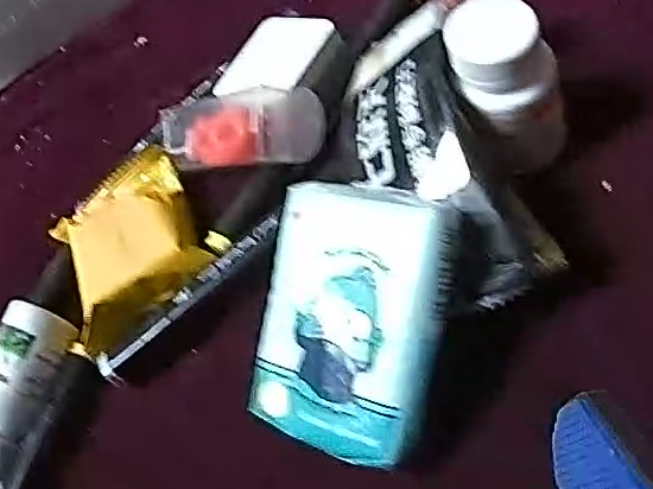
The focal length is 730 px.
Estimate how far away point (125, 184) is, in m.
0.33
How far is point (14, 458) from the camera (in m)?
0.27
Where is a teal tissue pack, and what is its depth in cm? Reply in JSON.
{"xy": [361, 270], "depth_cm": 19.9}
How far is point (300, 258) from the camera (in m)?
0.21
